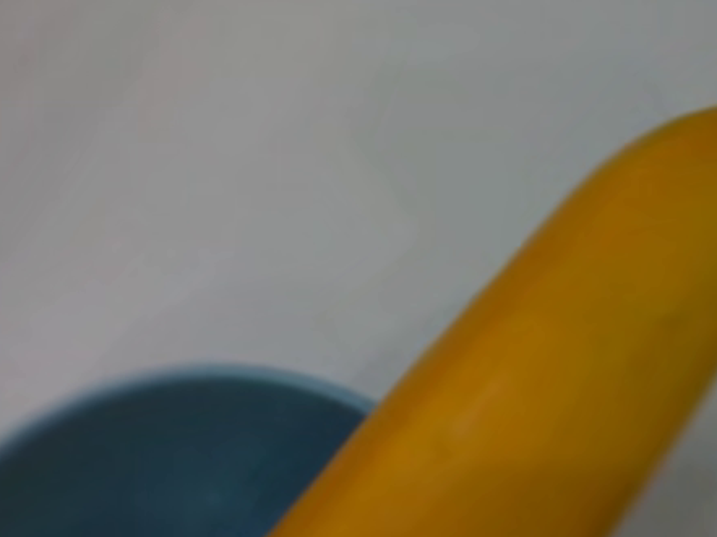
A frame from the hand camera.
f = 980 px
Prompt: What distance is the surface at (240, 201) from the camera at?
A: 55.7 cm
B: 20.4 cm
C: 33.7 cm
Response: C: 33.7 cm

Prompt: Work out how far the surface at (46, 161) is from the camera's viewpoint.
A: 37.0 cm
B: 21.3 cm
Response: A: 37.0 cm

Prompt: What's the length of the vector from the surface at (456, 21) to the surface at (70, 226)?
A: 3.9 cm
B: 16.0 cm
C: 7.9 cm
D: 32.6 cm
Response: B: 16.0 cm

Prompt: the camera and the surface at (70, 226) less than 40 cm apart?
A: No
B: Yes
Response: B: Yes

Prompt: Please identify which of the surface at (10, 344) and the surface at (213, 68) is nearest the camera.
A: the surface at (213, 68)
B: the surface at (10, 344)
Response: B: the surface at (10, 344)

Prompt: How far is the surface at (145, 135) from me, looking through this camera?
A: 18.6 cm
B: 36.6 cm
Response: B: 36.6 cm

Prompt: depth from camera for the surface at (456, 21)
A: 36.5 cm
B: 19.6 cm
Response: A: 36.5 cm

